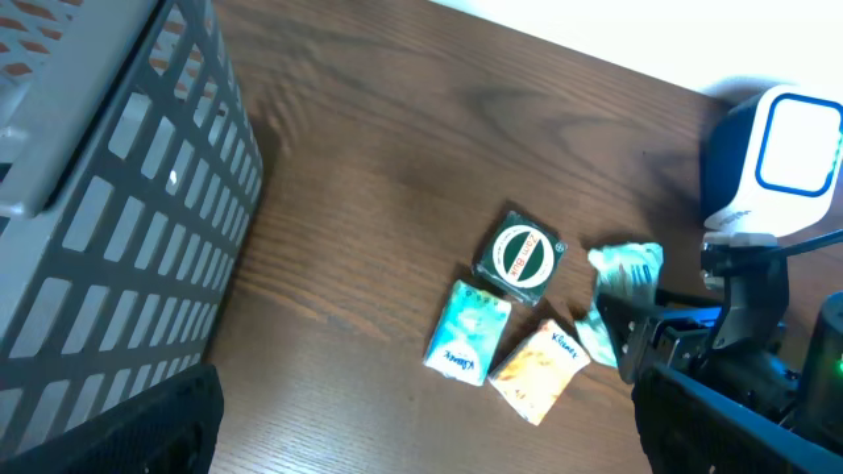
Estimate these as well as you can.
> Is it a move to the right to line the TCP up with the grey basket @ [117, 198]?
no
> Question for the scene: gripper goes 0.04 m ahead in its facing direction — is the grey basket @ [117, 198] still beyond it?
yes
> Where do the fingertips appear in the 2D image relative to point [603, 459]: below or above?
above
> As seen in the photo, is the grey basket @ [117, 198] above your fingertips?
yes
